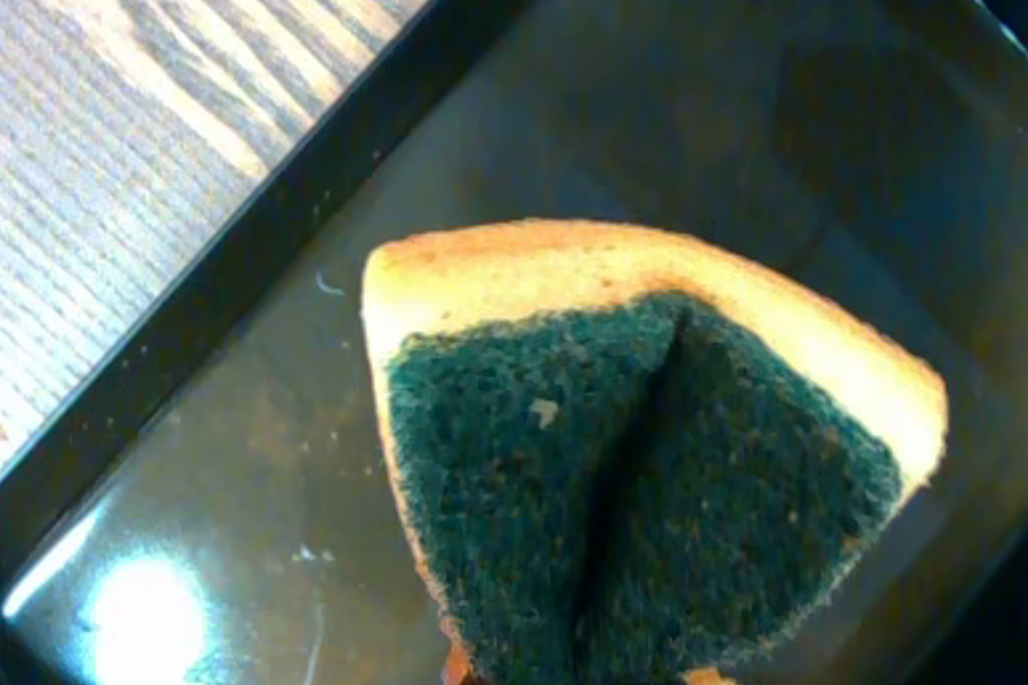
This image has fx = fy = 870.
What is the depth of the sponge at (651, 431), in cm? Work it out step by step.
Real span: about 4.0 cm
Endpoints: (643, 683), (658, 232)
Span in pixels = sqrt((658 - 643)^2 + (683 - 232)^2) = 451 px
Distance = focal length * real span / span in pixels = 870 * 4.0 / 451 = 7.7 cm
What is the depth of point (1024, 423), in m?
0.212
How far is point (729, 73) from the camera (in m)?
0.193
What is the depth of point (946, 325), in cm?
20.6
